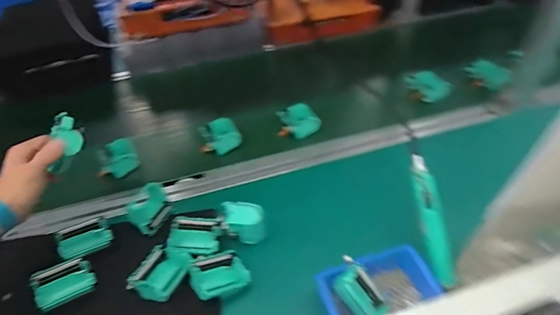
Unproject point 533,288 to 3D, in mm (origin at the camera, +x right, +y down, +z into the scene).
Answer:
(273, 142, 426)

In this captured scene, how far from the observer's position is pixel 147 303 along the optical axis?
0.542 m

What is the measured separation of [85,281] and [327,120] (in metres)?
0.649

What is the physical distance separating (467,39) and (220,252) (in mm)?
1149

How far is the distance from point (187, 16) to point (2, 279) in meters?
0.705

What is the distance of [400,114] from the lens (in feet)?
3.446

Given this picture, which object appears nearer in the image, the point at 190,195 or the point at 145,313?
the point at 145,313

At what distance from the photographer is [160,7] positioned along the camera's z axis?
3.267 feet

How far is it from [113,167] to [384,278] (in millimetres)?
521

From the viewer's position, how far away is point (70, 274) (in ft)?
1.856

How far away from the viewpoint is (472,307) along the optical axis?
0.425 m

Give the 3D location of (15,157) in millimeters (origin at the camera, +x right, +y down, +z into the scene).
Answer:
(-342, 0, 511)

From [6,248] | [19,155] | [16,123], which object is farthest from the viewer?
[16,123]

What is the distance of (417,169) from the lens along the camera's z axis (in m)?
0.605

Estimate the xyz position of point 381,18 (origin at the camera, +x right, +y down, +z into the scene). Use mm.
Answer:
(302, -417, 1180)

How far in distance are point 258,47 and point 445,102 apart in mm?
523

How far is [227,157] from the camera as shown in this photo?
2.571 feet

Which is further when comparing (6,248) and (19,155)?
(6,248)

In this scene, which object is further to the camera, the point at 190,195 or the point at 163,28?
the point at 163,28

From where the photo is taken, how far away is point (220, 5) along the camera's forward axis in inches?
39.76

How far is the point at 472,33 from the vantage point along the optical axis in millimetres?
1295

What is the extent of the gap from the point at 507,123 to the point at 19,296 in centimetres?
92.3

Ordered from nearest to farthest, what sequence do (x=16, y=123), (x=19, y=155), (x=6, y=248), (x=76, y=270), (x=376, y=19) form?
(x=19, y=155), (x=76, y=270), (x=6, y=248), (x=16, y=123), (x=376, y=19)
